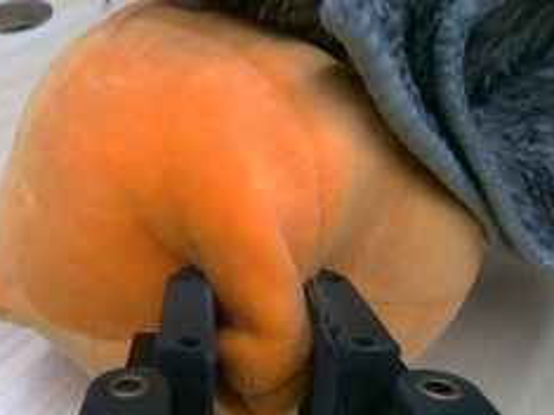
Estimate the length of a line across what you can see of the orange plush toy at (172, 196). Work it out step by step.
True size: about 10.1 cm
Opposite edges: (22, 128), (447, 322)
Size in the image = sqrt((447 - 22)^2 + (322 - 128)^2) = 467 px
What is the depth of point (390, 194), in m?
0.099
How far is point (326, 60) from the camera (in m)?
0.098
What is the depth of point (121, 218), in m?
0.093
